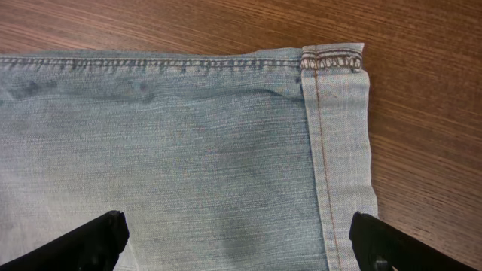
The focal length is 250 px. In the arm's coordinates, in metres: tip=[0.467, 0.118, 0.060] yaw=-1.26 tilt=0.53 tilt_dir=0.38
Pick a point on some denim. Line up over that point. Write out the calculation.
Denim: at (212, 144)
Spot straight below the gripper: (242, 197)
Offset right in the image ≈ -0.021 m
Offset up in the image ≈ 0.036 m
Image right, in the arm's axes = (cos(yaw), sin(yaw)) = (cos(-1.26), sin(-1.26)) = (0.306, -0.952)
Image up, in the arm's axes = (-sin(yaw), cos(yaw)) = (0.952, 0.306)
Move = offset right × image right + offset up × image up = -0.021 × (0.306, -0.952) + 0.036 × (0.952, 0.306) = (0.028, 0.031) m
Goal = tip + move = (0.467, 0.118) + (0.028, 0.031) = (0.495, 0.149) m
Distance to move = √(0.028² + 0.031²) = 0.042 m
Already lined up (within 0.02 m)? 0.042 ≥ 0.02, so no
